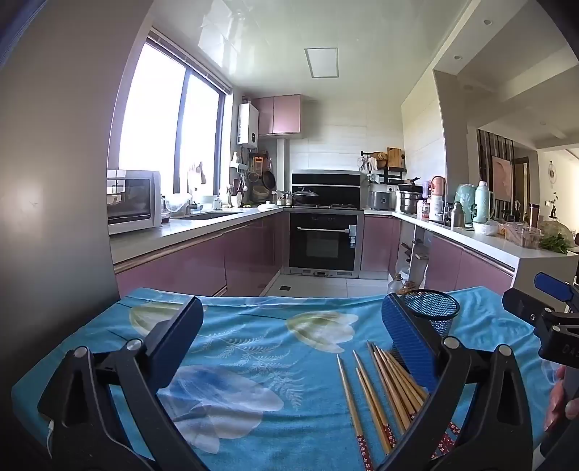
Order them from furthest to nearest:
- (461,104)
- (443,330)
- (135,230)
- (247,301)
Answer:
(461,104) > (135,230) > (247,301) > (443,330)

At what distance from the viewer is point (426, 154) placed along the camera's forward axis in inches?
74.91

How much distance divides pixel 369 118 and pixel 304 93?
940mm

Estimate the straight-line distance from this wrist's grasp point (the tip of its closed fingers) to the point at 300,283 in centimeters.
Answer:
232.1

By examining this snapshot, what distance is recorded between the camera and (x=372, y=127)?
2.662 meters

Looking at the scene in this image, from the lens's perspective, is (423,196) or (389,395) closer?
(389,395)

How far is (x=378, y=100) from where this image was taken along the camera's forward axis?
2476mm

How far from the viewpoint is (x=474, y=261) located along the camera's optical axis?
72.7 cm

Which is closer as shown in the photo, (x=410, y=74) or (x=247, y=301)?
(x=247, y=301)

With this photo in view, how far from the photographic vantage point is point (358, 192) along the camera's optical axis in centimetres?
271.6

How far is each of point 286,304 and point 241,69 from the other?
7.911 ft

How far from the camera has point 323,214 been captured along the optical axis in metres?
2.445

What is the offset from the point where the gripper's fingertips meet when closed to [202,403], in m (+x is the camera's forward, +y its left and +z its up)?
(0.055, 0.102, -0.160)

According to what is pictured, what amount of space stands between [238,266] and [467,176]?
201.5 centimetres

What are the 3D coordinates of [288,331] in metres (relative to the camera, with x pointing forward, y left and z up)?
(0.356, 0.006, -0.166)

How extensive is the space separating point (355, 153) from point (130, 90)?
2.659 m

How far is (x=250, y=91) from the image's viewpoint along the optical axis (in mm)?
2410

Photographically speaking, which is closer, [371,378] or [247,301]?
[371,378]

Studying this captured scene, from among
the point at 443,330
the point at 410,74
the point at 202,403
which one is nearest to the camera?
the point at 202,403

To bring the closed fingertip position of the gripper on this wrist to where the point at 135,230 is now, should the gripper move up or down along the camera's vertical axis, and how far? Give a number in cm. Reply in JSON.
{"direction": "up", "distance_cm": 4.7}

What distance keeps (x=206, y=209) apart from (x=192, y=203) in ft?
1.099

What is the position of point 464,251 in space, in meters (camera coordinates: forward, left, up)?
(0.827, -0.826, -0.083)

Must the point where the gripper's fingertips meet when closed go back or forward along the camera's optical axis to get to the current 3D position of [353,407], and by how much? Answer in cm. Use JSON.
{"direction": "forward", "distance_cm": 5.9}

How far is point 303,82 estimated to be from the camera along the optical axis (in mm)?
2198

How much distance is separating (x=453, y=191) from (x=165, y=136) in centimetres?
242.0

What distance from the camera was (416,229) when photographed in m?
1.624

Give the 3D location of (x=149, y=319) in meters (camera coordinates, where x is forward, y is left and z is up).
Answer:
(0.338, 0.270, -0.162)
